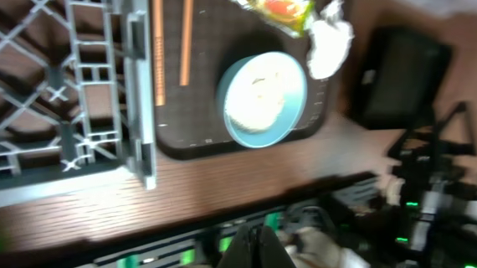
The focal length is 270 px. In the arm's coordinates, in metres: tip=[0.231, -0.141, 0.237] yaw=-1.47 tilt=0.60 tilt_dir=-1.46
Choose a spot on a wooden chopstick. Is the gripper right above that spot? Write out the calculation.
Wooden chopstick: at (187, 55)
Spot straight below the gripper: (140, 115)
Offset right in the image ~ 0.077 m
Offset up in the image ~ 0.026 m
Image right, in the arm's axes = (cos(yaw), sin(yaw)) = (cos(-1.47), sin(-1.47)) = (0.101, -0.995)
Image up, in the arm's axes = (-sin(yaw), cos(yaw)) = (0.995, 0.101)
Move = offset right * image right + offset up * image up = 0.077 * (0.101, -0.995) + 0.026 * (0.995, 0.101) = (0.034, -0.074) m
Target = tip + move = (0.231, -0.141) + (0.034, -0.074) = (0.265, -0.215) m
Length of the move = sqrt(0.034**2 + (-0.074)**2) = 0.081 m
Lined up (within 0.02 m)? 0.081 >= 0.02, so no
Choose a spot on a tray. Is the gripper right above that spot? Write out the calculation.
Tray: at (234, 36)
Spot straight below the gripper: (140, 115)
Offset right in the image ~ 0.139 m
Offset up in the image ~ 0.044 m
Image right, in the arm's axes = (cos(yaw), sin(yaw)) = (cos(-1.47), sin(-1.47)) = (0.101, -0.995)
Image up, in the arm's axes = (-sin(yaw), cos(yaw)) = (0.995, 0.101)
Move = offset right * image right + offset up * image up = 0.139 * (0.101, -0.995) + 0.044 * (0.995, 0.101) = (0.058, -0.134) m
Target = tip + move = (0.231, -0.141) + (0.058, -0.134) = (0.289, -0.275) m
Length of the move = sqrt(0.058**2 + (-0.134)**2) = 0.146 m
Lined up (within 0.02 m)? 0.146 >= 0.02, so no
